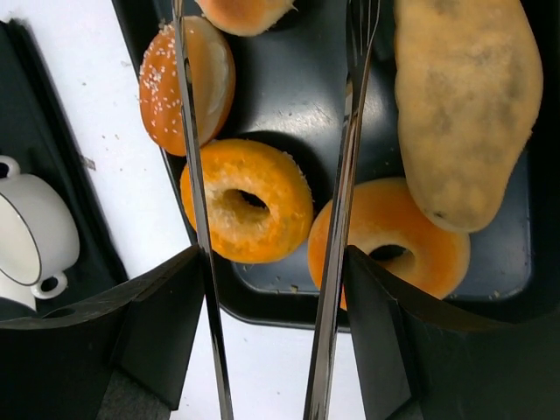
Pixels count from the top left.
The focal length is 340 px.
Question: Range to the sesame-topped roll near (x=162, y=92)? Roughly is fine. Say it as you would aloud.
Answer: twenty centimetres

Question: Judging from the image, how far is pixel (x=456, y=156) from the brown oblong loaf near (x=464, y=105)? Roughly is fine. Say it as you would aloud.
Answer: two centimetres

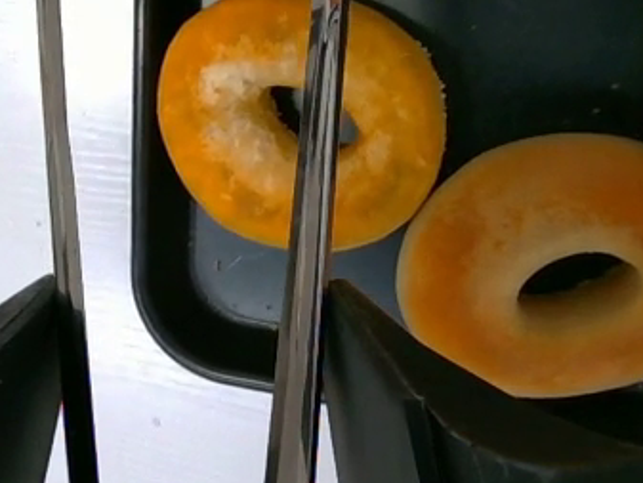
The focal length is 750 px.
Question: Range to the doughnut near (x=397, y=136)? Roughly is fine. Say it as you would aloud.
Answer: twenty-three centimetres

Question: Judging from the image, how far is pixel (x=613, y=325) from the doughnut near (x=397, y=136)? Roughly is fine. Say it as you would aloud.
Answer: eight centimetres

